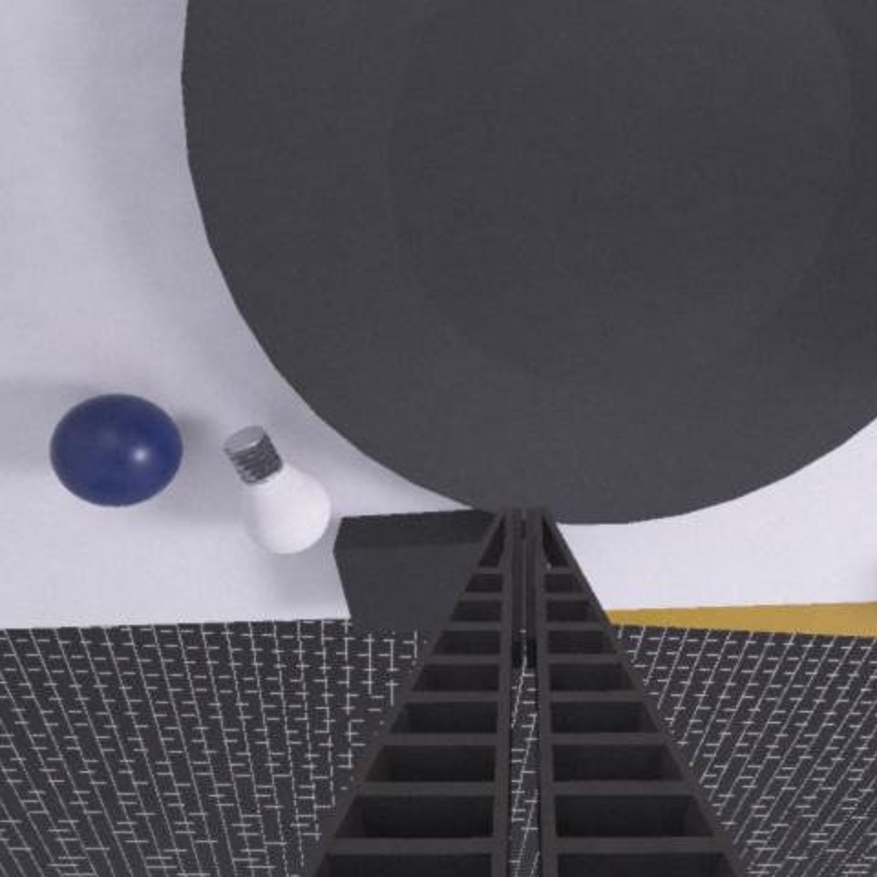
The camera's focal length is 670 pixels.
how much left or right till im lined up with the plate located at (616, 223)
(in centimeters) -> right: 3.2 centimeters
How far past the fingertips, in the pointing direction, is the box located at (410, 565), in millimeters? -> approximately 110 millimeters
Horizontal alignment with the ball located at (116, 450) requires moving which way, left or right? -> left
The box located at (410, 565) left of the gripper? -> yes
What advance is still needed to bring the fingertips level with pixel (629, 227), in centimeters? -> approximately 13.5 centimeters
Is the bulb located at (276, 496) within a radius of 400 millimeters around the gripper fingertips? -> yes
